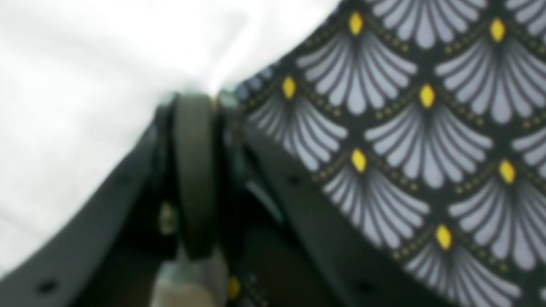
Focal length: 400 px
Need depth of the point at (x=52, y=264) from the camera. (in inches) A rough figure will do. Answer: 2 in
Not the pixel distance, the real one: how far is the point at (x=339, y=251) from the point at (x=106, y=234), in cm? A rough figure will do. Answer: 4 cm
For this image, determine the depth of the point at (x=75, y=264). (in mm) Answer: 58 mm
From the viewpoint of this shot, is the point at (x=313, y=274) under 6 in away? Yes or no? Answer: yes
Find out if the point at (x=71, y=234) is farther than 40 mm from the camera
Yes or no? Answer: yes
